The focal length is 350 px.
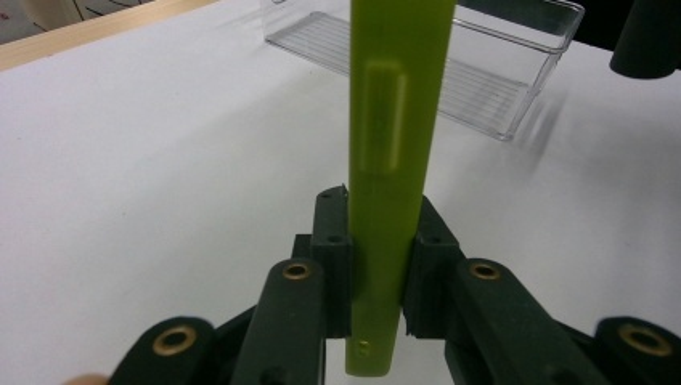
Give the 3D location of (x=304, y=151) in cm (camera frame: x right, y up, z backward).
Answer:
(-2.6, 2.9, -24.8)

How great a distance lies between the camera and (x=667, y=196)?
0.250 m

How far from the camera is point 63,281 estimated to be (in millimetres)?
172

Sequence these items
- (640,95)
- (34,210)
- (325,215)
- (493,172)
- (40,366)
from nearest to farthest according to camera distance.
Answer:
(325,215), (40,366), (34,210), (493,172), (640,95)

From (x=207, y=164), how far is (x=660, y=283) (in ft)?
0.938

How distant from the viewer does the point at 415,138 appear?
64 mm

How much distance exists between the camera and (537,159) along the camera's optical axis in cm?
26.6

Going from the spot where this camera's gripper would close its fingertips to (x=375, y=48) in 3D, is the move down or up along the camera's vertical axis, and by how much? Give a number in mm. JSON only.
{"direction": "up", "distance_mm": 31}

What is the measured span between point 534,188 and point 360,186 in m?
0.218

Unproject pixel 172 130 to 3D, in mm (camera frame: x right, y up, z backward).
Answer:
(-121, 45, -250)

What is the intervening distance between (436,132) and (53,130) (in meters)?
0.276

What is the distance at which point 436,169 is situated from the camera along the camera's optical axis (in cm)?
24.9

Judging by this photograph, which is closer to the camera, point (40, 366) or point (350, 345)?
point (350, 345)

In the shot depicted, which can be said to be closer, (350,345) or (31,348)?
(350,345)

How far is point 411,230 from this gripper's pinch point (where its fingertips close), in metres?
0.038

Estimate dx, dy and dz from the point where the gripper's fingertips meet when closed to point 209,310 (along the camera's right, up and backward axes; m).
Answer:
(-0.074, -0.050, -0.056)

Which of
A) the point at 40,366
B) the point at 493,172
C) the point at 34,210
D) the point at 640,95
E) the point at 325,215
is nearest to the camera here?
the point at 325,215

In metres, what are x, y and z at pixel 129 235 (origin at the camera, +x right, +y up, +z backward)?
(-0.117, -0.023, -0.192)

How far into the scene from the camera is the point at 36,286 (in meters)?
0.169

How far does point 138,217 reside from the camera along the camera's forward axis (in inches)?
7.87

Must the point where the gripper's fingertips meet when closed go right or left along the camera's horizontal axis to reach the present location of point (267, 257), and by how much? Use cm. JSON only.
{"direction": "left", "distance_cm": 5.0}

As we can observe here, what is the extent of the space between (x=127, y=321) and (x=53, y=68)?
0.243 metres

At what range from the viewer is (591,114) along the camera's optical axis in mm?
312

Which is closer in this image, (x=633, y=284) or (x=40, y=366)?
(x=40, y=366)

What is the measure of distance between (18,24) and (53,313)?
1.986 m

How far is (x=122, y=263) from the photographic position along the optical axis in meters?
0.181
